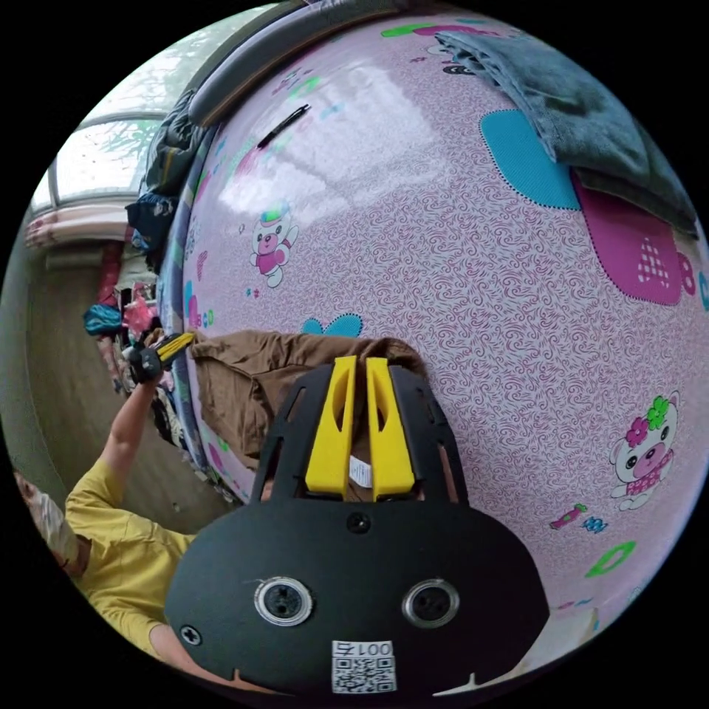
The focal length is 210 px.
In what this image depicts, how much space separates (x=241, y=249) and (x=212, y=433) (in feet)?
2.268

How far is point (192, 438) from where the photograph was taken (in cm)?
83.7

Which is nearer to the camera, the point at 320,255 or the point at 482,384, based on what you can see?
the point at 482,384

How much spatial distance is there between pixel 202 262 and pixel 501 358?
77.7cm

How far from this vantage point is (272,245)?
0.977 feet

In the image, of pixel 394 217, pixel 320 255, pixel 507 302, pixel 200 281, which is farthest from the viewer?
pixel 200 281

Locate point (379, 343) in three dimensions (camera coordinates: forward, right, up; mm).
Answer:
(198, 22, 18)

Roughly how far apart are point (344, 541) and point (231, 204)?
63.8cm

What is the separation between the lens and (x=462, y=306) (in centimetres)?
16.6

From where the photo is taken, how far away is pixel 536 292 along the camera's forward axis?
0.126m

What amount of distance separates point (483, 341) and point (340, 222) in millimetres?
208

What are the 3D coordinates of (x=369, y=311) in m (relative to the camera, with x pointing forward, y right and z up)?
(0.220, 0.014, 0.055)

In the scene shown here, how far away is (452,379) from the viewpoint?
18.2cm

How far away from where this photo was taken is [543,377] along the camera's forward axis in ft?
0.437

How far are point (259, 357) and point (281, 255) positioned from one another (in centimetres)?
16.9

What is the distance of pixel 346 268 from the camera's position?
0.744 ft

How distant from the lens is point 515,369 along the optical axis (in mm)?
148

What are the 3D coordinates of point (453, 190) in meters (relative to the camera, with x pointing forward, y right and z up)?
(0.145, 0.092, 0.162)

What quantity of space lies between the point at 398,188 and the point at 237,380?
45.5 centimetres

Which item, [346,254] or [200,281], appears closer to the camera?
[346,254]

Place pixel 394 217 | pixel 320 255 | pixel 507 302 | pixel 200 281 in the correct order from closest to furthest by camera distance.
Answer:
pixel 507 302 < pixel 394 217 < pixel 320 255 < pixel 200 281

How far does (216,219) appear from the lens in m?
0.433
